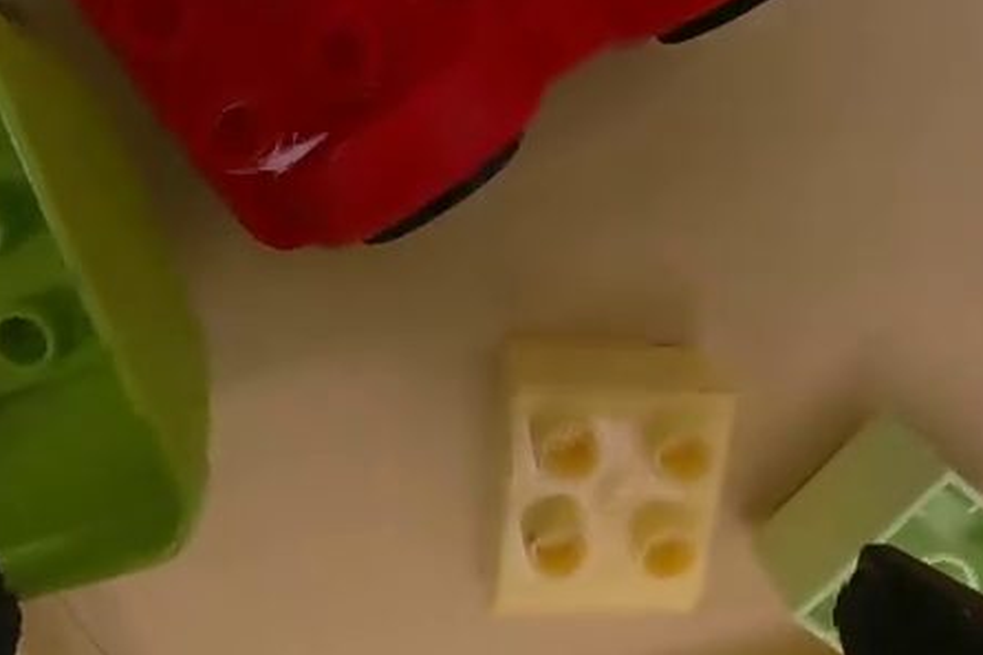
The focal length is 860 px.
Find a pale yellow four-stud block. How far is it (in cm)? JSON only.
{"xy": [618, 484], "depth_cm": 12.7}
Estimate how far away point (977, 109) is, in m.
0.131
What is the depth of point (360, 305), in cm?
14.0
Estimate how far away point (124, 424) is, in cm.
11.6
